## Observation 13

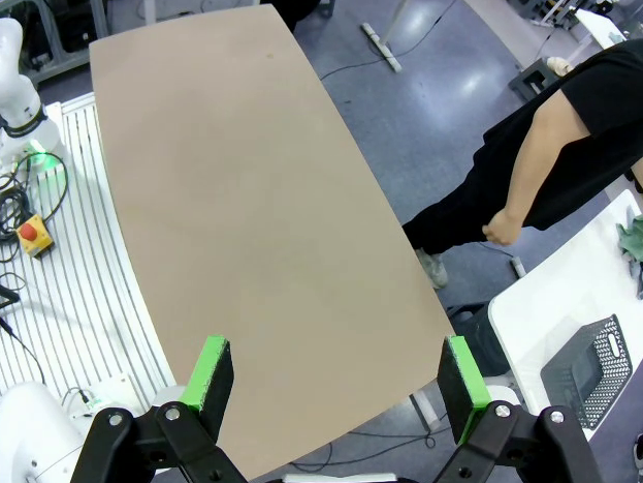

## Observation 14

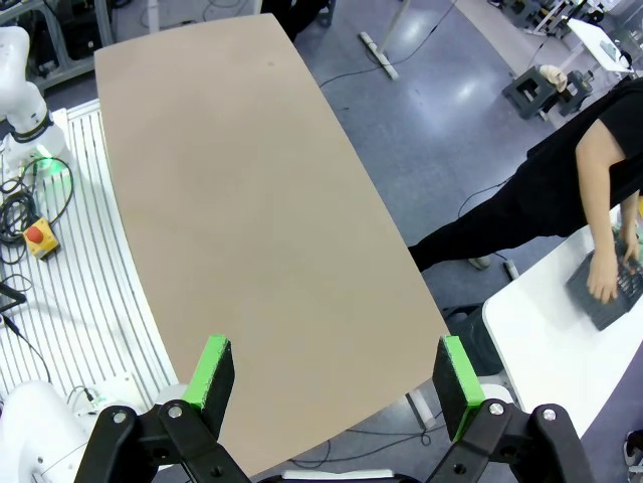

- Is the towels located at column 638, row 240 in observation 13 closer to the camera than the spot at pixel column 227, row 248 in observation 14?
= no
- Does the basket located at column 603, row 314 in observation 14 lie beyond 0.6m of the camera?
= yes
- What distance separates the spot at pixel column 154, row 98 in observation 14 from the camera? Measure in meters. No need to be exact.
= 0.8
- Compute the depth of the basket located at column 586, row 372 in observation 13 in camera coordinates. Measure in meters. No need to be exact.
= 0.9
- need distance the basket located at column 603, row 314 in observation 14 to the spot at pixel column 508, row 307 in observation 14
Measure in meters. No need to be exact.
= 0.4
